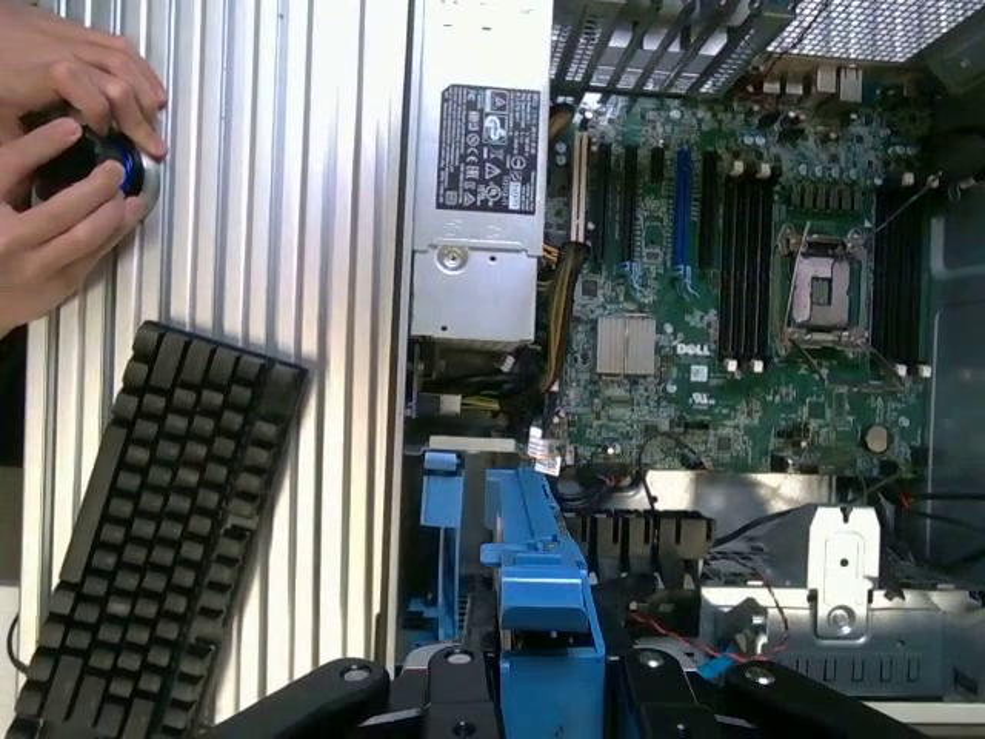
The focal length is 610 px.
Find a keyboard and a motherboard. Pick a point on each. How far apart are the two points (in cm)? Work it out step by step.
Keyboard: pixel (142, 604), depth ≈ 42.9 cm
Motherboard: pixel (754, 230), depth ≈ 46.8 cm
Difference across the image ≈ 53.2 cm
Depth difference = 46.8 - 42.9 = 3.9 cm
Distance = sqrt(difference across the image^2 + depth difference^2) = sqrt(53.2^2 + 3.9^2) = 53.3 cm
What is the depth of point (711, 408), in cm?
46.7
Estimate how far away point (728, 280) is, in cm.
46.7
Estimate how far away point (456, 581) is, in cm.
35.5
